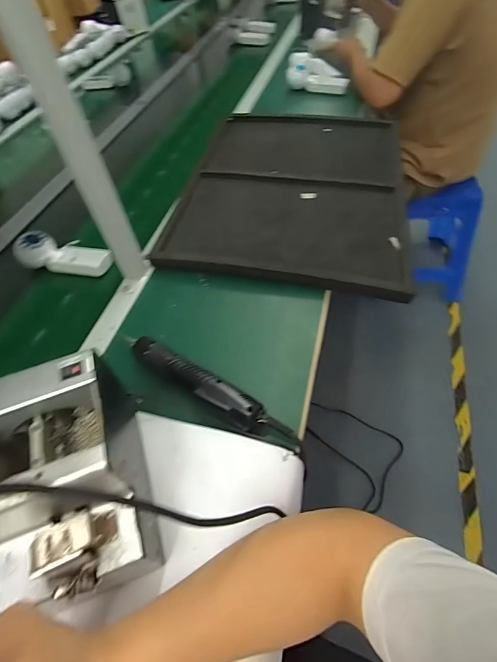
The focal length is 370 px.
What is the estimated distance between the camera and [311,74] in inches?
41.34

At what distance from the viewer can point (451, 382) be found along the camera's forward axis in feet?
4.302

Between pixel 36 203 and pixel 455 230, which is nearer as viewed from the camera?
pixel 36 203

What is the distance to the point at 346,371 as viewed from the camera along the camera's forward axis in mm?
1322

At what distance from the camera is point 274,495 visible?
1.402ft

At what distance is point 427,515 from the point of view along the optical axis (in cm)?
107.5

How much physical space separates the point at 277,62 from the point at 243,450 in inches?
49.05

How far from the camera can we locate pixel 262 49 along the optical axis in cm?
137.7

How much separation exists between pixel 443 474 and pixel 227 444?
37.03 inches

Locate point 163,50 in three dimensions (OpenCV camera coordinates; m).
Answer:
(-0.507, -1.664, 2.054)

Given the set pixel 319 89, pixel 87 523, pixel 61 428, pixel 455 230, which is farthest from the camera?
pixel 455 230

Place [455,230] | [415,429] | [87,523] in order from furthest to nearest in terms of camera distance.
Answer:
[455,230] > [415,429] > [87,523]

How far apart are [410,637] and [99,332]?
19.18 inches

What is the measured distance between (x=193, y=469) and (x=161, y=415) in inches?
3.15

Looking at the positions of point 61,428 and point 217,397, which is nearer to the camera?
point 61,428

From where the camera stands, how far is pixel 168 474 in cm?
44.3

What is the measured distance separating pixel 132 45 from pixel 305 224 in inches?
60.89

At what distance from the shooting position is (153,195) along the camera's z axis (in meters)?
0.787

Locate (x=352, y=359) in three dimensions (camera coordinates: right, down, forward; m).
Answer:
(0.359, 0.093, 1.322)

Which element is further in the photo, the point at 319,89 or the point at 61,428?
the point at 319,89

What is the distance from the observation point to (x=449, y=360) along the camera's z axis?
134.8 centimetres

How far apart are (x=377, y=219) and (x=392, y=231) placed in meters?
0.040

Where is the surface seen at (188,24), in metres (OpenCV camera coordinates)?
(-0.351, -1.803, 2.031)
